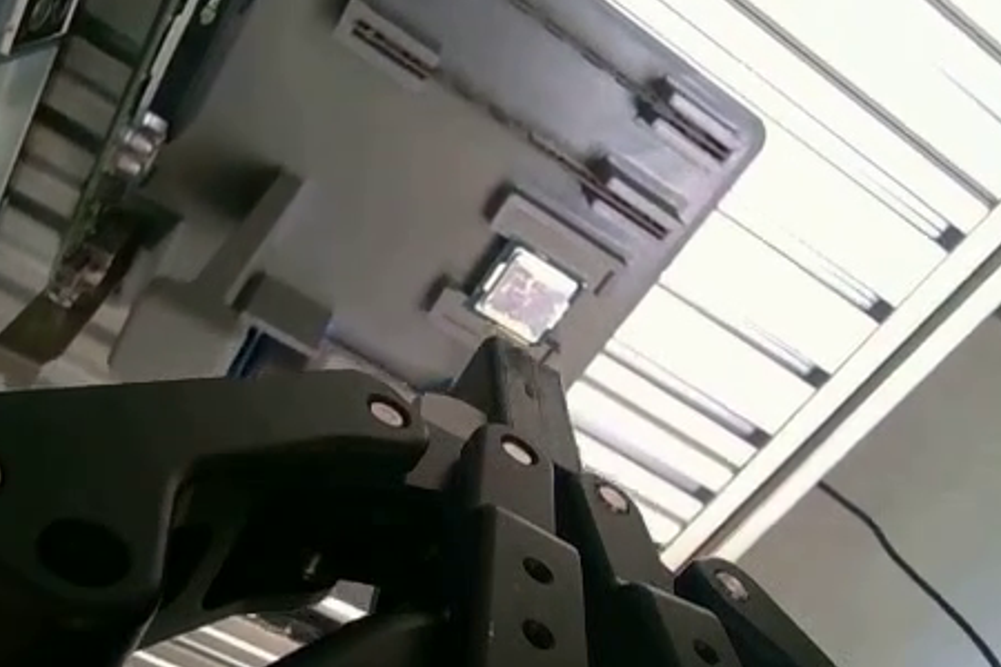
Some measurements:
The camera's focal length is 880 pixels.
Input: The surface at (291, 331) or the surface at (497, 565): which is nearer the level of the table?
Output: The surface at (291, 331).
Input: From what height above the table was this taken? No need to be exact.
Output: 0.35 meters.
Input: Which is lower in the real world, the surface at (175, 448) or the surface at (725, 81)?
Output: The surface at (725, 81).
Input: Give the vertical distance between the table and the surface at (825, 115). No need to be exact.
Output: 0.00 meters.
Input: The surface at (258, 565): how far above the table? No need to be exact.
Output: 0.27 meters.
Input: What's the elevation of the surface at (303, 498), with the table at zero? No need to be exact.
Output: 0.27 meters.
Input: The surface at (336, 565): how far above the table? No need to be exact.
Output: 0.27 meters.
